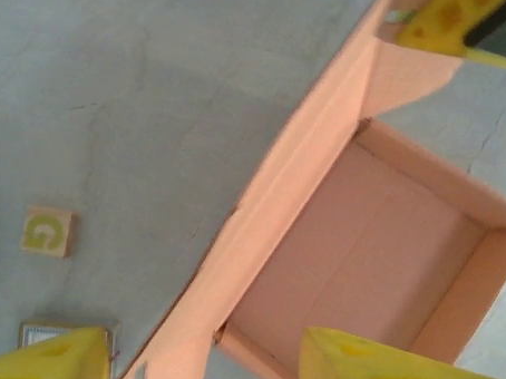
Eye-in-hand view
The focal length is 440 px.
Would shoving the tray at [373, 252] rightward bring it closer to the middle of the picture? no
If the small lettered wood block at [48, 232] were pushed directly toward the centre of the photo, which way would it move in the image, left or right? right
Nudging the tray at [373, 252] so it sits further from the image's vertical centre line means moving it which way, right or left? right
